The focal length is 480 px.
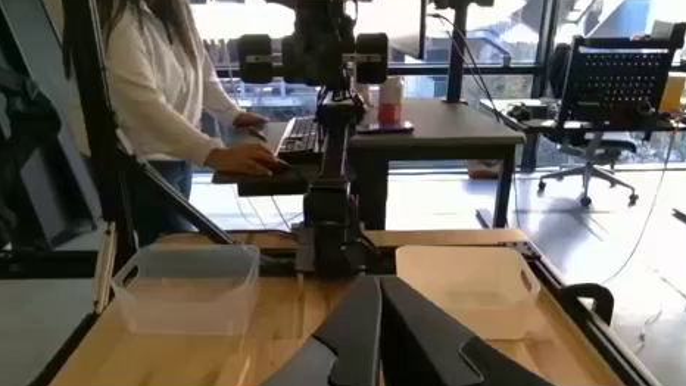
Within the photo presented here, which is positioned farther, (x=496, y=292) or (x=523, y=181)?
(x=523, y=181)

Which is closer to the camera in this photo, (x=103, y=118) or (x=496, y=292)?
(x=103, y=118)

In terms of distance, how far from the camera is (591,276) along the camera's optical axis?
250.4 centimetres

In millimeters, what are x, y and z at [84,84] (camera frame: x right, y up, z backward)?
(-382, 160, -706)

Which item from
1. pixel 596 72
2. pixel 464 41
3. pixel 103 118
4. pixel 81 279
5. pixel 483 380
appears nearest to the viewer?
pixel 483 380

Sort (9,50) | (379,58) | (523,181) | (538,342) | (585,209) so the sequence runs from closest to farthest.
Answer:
(379,58) < (538,342) < (9,50) < (585,209) < (523,181)

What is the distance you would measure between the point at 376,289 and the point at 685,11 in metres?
4.402

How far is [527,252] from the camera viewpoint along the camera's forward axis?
0.875 m

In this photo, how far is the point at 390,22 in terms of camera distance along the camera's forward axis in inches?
51.81

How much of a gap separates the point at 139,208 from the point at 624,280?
247.5 centimetres

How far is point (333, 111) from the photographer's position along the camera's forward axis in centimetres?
91.5

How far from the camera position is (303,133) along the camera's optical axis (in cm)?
141.8

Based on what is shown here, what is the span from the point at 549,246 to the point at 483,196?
2.239 feet

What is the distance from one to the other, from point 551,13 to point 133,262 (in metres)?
3.583

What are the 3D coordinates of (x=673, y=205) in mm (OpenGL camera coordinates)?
(2273, -88, -3292)

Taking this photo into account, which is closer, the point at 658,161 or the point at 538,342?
the point at 538,342

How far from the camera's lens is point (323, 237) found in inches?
32.28

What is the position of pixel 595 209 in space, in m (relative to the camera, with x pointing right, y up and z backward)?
(1.747, -0.119, -3.316)

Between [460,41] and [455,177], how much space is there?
90.41 inches

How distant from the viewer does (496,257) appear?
76.6 centimetres

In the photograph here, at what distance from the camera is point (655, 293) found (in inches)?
93.12

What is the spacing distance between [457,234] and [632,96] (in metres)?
1.731

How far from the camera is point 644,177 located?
3775mm
